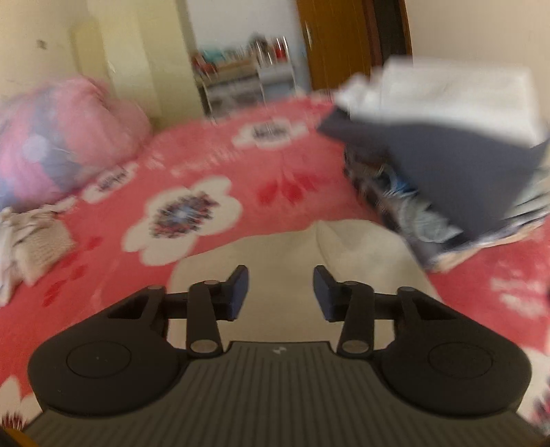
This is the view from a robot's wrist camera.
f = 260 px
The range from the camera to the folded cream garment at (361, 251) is 9 in.
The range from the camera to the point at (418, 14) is 43 in.
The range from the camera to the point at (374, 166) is 10 in.
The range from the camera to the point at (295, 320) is 7 in.
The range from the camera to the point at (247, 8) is 70 in.
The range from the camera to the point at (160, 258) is 14 in.
